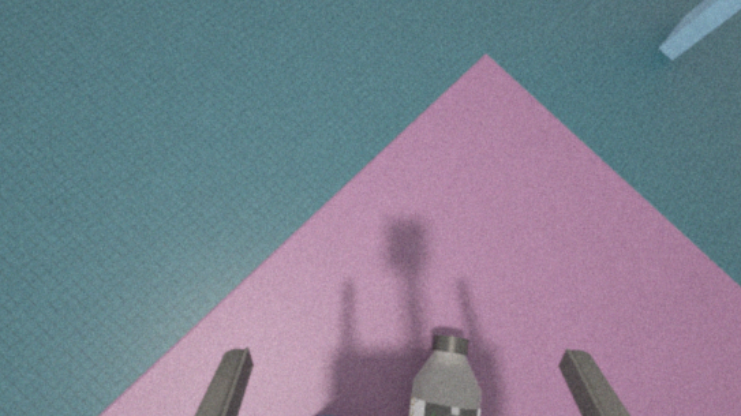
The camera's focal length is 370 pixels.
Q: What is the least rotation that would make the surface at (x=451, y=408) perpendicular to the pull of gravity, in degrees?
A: 12
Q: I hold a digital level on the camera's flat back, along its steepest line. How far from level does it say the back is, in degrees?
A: 22
